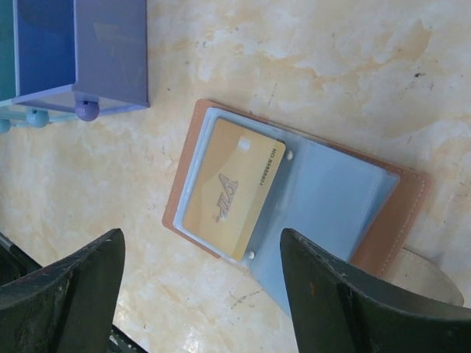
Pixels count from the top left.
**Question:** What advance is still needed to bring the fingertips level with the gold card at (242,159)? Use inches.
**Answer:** 3.1 in

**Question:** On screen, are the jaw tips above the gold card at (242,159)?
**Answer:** no

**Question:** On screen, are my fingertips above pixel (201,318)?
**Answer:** yes

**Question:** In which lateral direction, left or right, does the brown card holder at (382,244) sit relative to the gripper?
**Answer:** right

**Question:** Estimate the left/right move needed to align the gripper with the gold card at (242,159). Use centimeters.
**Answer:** 2.4 cm to the right

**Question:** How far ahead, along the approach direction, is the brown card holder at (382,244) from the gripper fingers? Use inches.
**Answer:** 0.7 in

